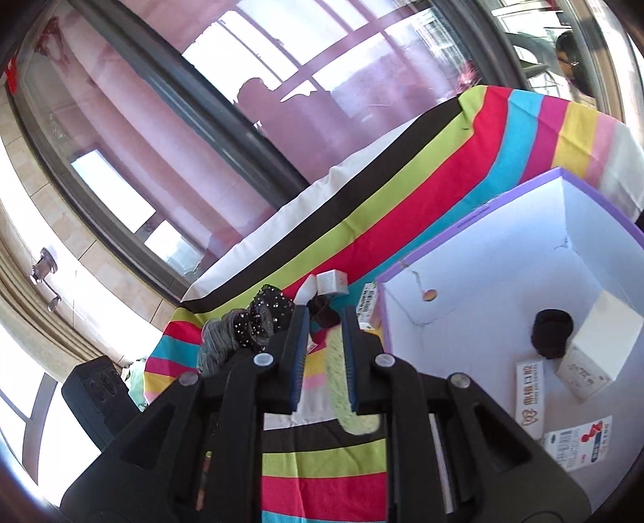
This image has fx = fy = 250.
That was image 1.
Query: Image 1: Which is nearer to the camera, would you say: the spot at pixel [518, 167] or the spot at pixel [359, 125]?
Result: The spot at pixel [518, 167]
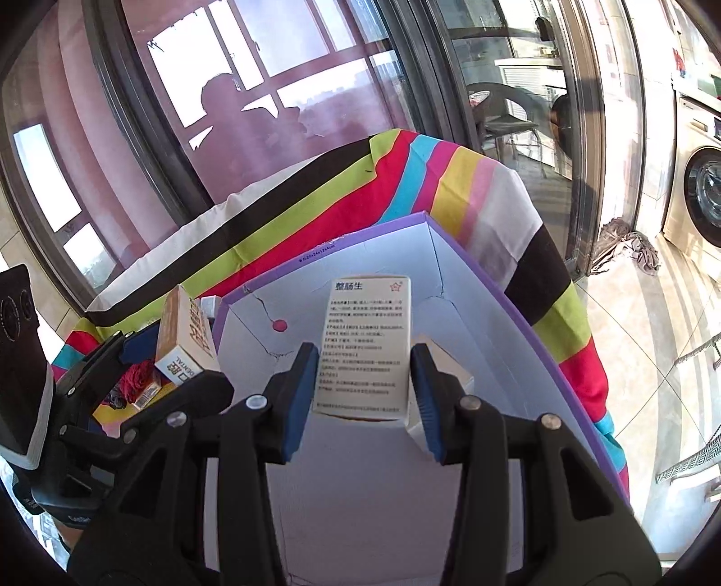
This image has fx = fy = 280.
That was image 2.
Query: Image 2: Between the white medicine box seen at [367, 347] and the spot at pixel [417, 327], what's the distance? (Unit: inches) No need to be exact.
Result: 8 inches
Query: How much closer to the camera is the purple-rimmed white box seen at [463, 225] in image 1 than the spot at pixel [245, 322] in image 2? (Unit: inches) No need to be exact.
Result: 3 inches
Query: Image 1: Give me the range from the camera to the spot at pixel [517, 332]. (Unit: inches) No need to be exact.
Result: 8 inches
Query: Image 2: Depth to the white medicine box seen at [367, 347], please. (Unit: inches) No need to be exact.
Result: 4 inches
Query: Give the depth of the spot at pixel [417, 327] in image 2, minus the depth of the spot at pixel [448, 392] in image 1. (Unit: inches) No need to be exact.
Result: 10 inches
